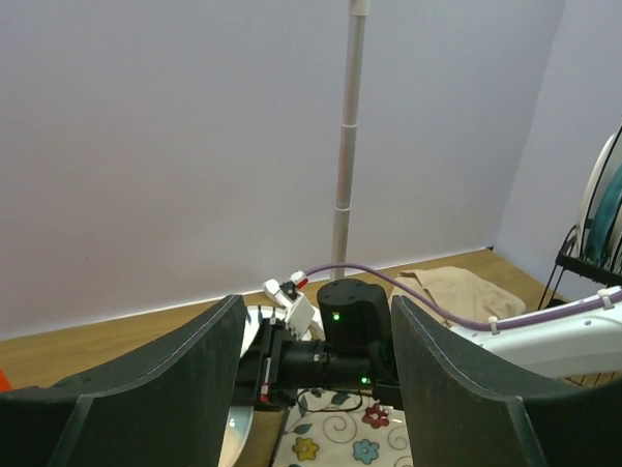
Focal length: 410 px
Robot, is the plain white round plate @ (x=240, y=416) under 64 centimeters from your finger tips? yes
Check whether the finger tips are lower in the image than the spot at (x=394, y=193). yes
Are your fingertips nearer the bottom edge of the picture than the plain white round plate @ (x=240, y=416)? no
